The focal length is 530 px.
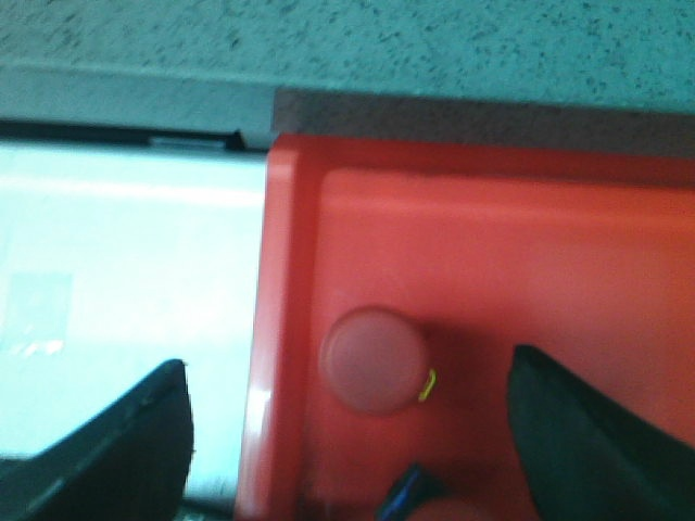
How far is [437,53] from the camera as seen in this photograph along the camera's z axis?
0.627 ft

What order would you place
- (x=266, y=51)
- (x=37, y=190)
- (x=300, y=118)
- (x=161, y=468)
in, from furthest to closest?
(x=37, y=190)
(x=300, y=118)
(x=266, y=51)
(x=161, y=468)

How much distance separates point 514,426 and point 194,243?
20.0 cm

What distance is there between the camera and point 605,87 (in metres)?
0.189

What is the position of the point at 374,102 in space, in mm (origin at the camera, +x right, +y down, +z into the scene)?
(11, -53, 195)

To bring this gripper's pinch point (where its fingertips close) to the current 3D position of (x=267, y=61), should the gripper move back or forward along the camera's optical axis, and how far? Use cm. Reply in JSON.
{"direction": "forward", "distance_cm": 7.3}

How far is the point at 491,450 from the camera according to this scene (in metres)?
0.247

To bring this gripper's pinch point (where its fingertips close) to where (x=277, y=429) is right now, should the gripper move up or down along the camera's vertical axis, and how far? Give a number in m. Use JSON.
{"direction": "down", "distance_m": 0.044}

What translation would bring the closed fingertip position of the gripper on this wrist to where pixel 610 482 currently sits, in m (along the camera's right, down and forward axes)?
(0.034, 0.001, -0.042)

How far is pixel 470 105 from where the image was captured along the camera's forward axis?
0.193 meters

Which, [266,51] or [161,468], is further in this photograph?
[266,51]

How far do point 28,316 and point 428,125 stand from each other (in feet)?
0.691

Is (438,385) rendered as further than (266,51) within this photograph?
Yes

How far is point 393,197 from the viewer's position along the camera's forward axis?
276mm

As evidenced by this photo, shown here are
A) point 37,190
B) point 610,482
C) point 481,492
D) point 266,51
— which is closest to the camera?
point 610,482

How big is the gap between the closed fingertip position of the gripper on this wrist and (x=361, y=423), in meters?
0.141

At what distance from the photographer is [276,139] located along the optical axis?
25.5cm

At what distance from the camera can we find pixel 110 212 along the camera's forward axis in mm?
276

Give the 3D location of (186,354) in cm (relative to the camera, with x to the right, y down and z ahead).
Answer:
(-7.6, 5.1, 25.9)

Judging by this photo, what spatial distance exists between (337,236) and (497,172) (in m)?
0.086

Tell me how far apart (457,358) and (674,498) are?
0.649 feet

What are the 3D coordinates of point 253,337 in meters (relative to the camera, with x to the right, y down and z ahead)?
(-0.039, 0.039, 0.232)

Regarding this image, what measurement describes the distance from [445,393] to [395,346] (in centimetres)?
8.3

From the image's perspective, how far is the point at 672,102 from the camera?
188 mm

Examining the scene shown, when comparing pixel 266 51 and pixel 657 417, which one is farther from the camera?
pixel 657 417

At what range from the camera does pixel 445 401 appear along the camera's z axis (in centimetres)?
25.2
